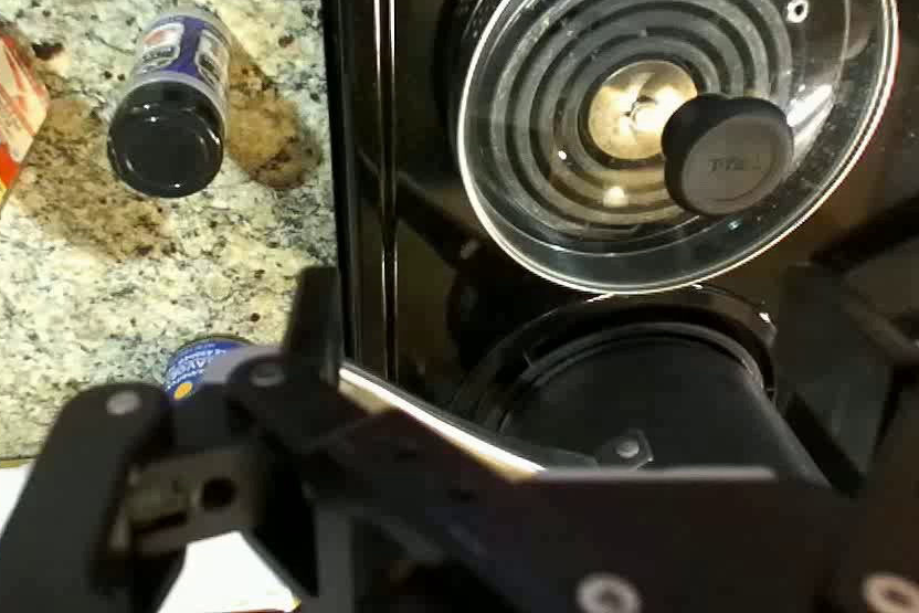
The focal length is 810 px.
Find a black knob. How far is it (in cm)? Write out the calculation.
Pixel: (729, 147)
Edges: (664, 154), (792, 154)
Span in pixels = 792 - 664 = 128 px
Physical span ≈ 5.0 cm
Distance = focal length · physical span / span in pixels = 810 · 5.0 / 128 = 31.6 cm
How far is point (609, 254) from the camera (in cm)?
42.9
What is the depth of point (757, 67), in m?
0.383
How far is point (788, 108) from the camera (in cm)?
39.4
